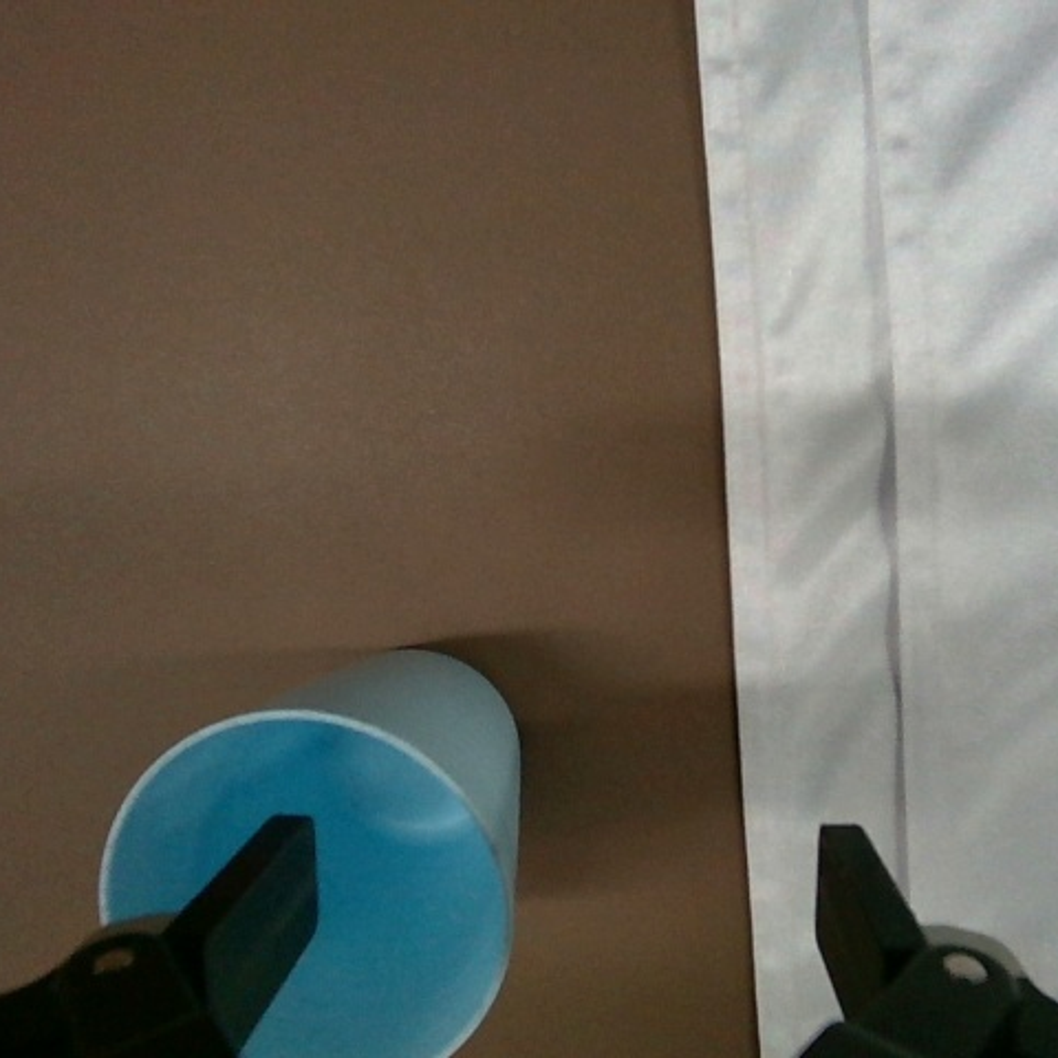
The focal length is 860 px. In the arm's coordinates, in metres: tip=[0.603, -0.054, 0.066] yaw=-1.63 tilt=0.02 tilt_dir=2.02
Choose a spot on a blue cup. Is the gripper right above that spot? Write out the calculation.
Blue cup: pixel (397, 942)
Spot straight below the gripper: (590, 739)
Error right in the picture ≈ -0.044 m
Error up in the picture ≈ -0.037 m
Picture right, in the arm's axes = (cos(yaw), sin(yaw)) = (cos(-1.63), sin(-1.63)) = (-0.059, -0.998)
Picture up, in the arm's axes = (-sin(yaw), cos(yaw)) = (0.998, -0.059)
Move = error right × picture right + error up × picture up = -0.044 × (-0.059, -0.998) + (-0.037) × (0.998, -0.059) = (-0.034, 0.046) m
Target = tip + move = (0.603, -0.054) + (-0.034, 0.046) = (0.569, -0.008) m
Distance to move = √((-0.034)² + 0.046²) = 0.057 m
Lined up (within 0.02 m)? 0.057 ≥ 0.02, so no
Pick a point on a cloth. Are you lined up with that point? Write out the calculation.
Cloth: pixel (1019, 230)
Spot straight below the gripper: (590, 739)
Error right in the picture ≈ 0.111 m
Error up in the picture ≈ 0.132 m
Picture right, in the arm's axes = (cos(yaw), sin(yaw)) = (cos(-1.63), sin(-1.63)) = (-0.059, -0.998)
Picture up, in the arm's axes = (-sin(yaw), cos(yaw)) = (0.998, -0.059)
Move = error right × picture right + error up × picture up = 0.111 × (-0.059, -0.998) + 0.132 × (0.998, -0.059) = (0.125, -0.119) m
Target = tip + move = (0.603, -0.054) + (0.125, -0.119) = (0.728, -0.173) m
Distance to move = √(0.125² + (-0.119)²) = 0.173 m
Lined up (within 0.02 m)? 0.173 ≥ 0.02, so no
